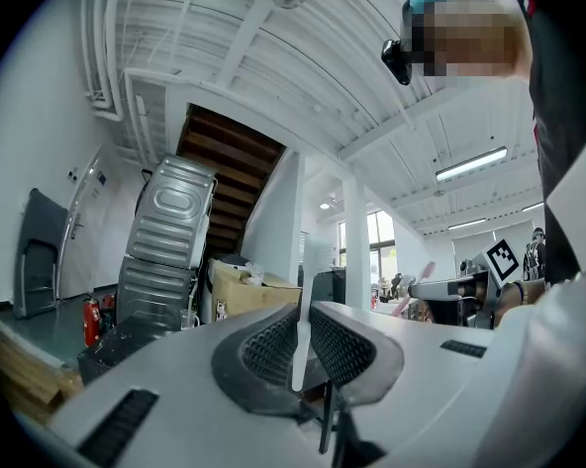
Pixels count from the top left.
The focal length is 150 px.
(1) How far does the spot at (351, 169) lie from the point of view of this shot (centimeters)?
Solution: The depth is 200.1 centimeters.
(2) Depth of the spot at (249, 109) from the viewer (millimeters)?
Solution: Its depth is about 1191 millimeters.
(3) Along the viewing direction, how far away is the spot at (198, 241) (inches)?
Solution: Its depth is about 40.9 inches.
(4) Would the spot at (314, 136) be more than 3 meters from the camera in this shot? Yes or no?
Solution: No
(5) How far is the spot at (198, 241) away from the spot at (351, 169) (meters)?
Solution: The distance is about 2.109 meters.
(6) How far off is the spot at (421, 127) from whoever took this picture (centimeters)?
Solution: It's about 121.5 centimeters away.
